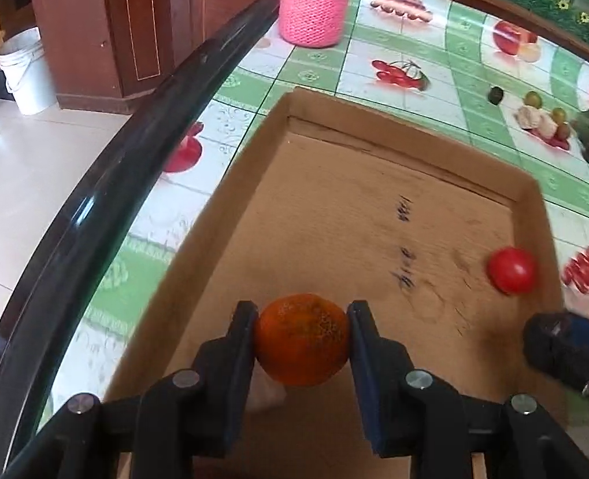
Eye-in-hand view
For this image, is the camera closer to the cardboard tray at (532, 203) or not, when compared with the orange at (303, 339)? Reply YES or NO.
NO
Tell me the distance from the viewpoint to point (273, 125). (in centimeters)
about 23.1 centimeters
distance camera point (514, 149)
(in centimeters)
about 30.4 centimeters
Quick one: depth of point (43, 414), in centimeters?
about 13.3 centimeters
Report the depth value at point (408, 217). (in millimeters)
about 230 millimeters
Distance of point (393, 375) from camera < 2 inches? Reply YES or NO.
NO
